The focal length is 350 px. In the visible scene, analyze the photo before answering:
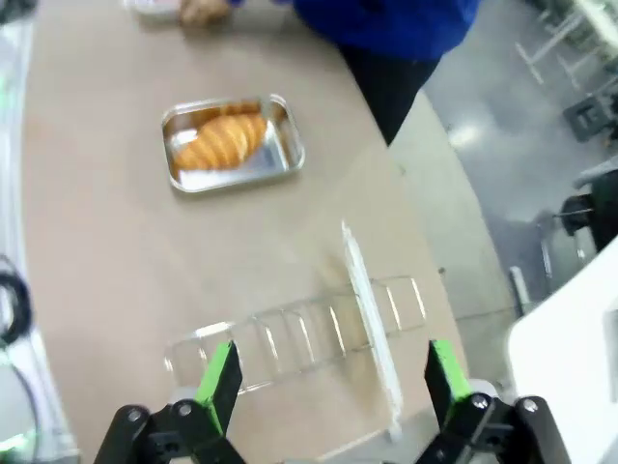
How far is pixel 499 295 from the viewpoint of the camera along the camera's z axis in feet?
5.52

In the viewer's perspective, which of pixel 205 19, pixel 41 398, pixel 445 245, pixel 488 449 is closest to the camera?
pixel 488 449

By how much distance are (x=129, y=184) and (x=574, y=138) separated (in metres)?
3.34

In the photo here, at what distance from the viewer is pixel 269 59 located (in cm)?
56.7

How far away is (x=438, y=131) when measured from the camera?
6.095 ft

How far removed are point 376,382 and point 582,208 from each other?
6.166 ft

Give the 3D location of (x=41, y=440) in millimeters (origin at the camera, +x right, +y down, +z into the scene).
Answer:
(-464, 344, 400)

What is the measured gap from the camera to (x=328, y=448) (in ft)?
1.40

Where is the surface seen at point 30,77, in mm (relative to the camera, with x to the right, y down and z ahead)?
(-507, -297, 436)

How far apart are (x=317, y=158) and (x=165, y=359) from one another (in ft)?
1.20

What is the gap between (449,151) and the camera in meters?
1.84

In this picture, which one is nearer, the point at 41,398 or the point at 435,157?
the point at 41,398

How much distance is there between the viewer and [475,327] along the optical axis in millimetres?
1588

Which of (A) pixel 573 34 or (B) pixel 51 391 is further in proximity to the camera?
(A) pixel 573 34

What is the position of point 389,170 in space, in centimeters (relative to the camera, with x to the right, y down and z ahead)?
(13.4, -11.7, 56.4)

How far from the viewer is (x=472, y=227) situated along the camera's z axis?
173.2 cm

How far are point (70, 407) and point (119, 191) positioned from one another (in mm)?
307

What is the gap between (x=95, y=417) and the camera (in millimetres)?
354

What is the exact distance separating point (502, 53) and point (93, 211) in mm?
3187

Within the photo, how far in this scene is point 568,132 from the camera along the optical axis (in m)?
2.35

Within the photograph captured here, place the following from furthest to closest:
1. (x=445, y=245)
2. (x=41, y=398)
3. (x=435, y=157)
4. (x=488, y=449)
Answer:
(x=435, y=157)
(x=445, y=245)
(x=41, y=398)
(x=488, y=449)

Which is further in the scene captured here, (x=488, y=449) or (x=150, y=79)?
(x=150, y=79)

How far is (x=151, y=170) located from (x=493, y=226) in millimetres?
1835
